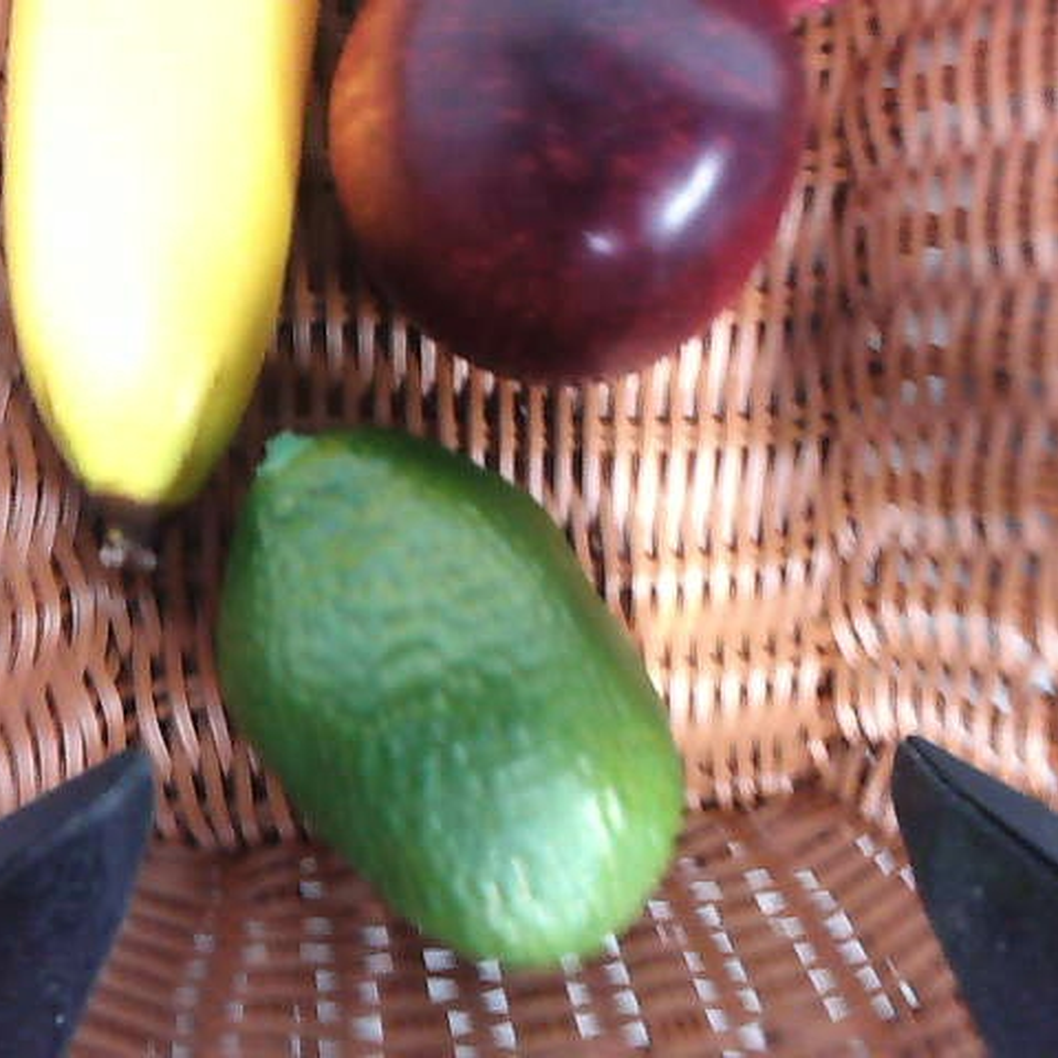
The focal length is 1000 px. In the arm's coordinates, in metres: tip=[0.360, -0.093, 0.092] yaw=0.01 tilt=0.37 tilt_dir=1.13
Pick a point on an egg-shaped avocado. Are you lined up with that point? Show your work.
Egg-shaped avocado: at (446, 695)
Going straight down, the gripper lands at: (529, 760)
Offset right in the image ≈ -0.010 m
Offset up in the image ≈ 0.008 m
Image right, in the arm's axes = (cos(yaw), sin(yaw)) = (cos(0.01), sin(0.01)) = (1.000, 0.010)
Image up, in the arm's axes = (-sin(yaw), cos(yaw)) = (-0.010, 1.000)
Move = offset right × image right + offset up × image up = -0.010 × (1.000, 0.010) + 0.008 × (-0.010, 1.000) = (-0.010, 0.008) m
Target = tip + move = (0.360, -0.093) + (-0.010, 0.008) = (0.350, -0.085) m
Length of the move = √((-0.010)² + 0.008²) = 0.013 m
Lined up (within 0.02 m)? 0.013 < 0.02, so yes
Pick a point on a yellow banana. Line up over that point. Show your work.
Yellow banana: at (150, 221)
Going straight down, the gripper lands at: (529, 760)
Offset right in the image ≈ -0.048 m
Offset up in the image ≈ 0.071 m
Image right, in the arm's axes = (cos(yaw), sin(yaw)) = (cos(0.01), sin(0.01)) = (1.000, 0.010)
Image up, in the arm's axes = (-sin(yaw), cos(yaw)) = (-0.010, 1.000)
Move = offset right × image right + offset up × image up = -0.048 × (1.000, 0.010) + 0.071 × (-0.010, 1.000) = (-0.049, 0.071) m
Target = tip + move = (0.360, -0.093) + (-0.049, 0.071) = (0.311, -0.022) m
Length of the move = √((-0.049)² + 0.071²) = 0.086 m
Lined up before moving (within 0.02 m)? 0.086 ≥ 0.02, so no
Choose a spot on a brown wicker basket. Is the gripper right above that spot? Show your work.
Brown wicker basket: at (953, 441)
Going straight down, the gripper lands at: (529, 760)
Offset right in the image ≈ 0.076 m
Offset up in the image ≈ 0.042 m
Image right, in the arm's axes = (cos(yaw), sin(yaw)) = (cos(0.01), sin(0.01)) = (1.000, 0.010)
Image up, in the arm's axes = (-sin(yaw), cos(yaw)) = (-0.010, 1.000)
Move = offset right × image right + offset up × image up = 0.076 × (1.000, 0.010) + 0.042 × (-0.010, 1.000) = (0.076, 0.043) m
Target = tip + move = (0.360, -0.093) + (0.076, 0.043) = (0.436, -0.050) m
Length of the move = √(0.076² + 0.043²) = 0.087 m
Lined up (within 0.02 m)? 0.087 ≥ 0.02, so no
